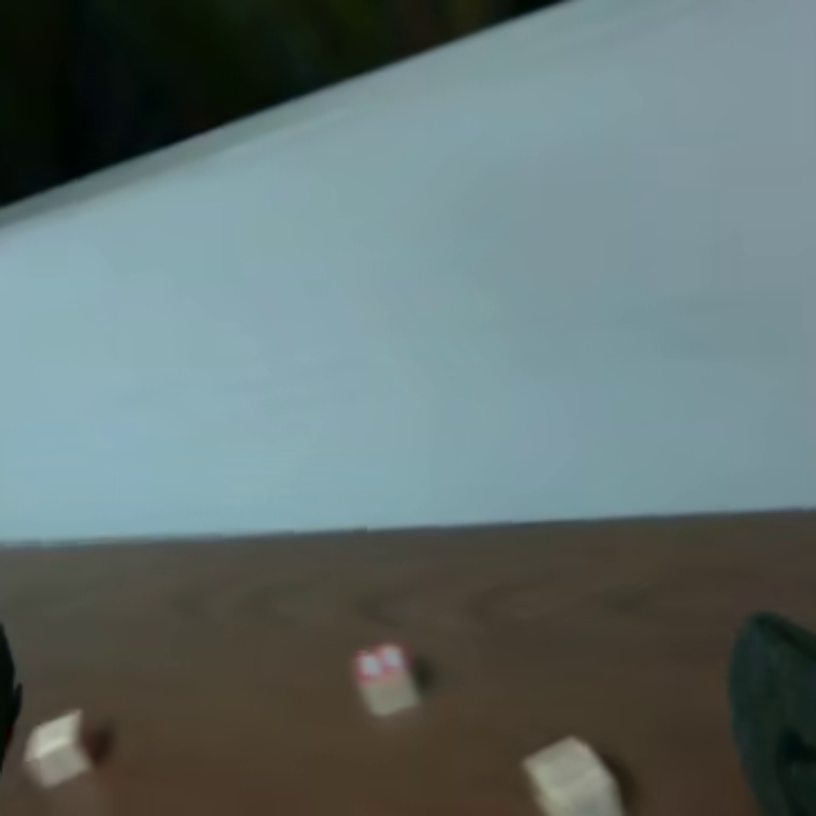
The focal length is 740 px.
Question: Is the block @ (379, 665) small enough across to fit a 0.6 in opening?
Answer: no

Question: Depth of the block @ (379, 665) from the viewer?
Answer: The block @ (379, 665) sits 481 mm from the camera.

